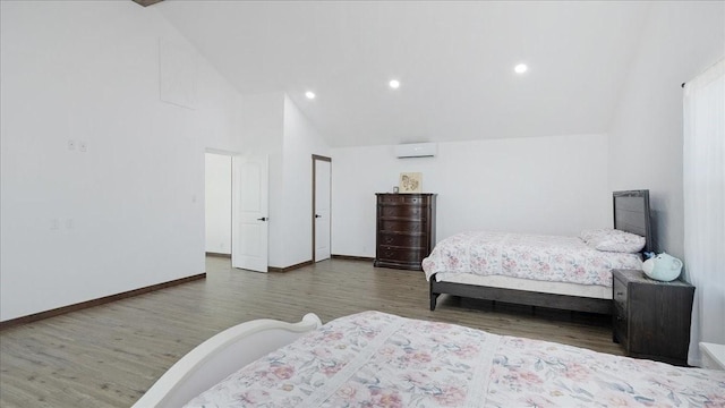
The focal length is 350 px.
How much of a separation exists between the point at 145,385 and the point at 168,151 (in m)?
3.45

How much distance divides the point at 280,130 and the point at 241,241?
6.67 ft

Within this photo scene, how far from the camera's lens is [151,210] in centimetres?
471

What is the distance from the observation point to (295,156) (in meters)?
6.12

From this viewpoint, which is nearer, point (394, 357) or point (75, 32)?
point (394, 357)

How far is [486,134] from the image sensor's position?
5.89 m

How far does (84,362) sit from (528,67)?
555 cm

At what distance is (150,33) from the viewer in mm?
4660

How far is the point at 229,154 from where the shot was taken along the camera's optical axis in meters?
6.08

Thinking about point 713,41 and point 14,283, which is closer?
point 713,41

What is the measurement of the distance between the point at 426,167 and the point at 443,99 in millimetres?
1441

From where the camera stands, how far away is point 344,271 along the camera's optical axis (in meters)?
5.93

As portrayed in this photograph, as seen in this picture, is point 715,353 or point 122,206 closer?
point 715,353

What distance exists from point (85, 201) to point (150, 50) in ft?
7.03

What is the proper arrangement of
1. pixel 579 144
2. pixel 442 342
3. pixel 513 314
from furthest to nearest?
1. pixel 579 144
2. pixel 513 314
3. pixel 442 342

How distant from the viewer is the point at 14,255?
3.44m

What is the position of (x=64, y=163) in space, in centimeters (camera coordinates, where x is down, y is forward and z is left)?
(-44, 380, 325)

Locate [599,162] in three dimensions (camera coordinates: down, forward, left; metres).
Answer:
(-0.63, 5.34, -3.63)

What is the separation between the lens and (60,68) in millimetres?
3771

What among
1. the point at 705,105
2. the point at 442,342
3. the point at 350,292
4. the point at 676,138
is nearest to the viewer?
the point at 442,342

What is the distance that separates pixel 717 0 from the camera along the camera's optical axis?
2.49m

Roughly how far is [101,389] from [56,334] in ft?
4.64

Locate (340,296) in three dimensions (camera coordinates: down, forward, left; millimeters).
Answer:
(1174, 4445, 281)
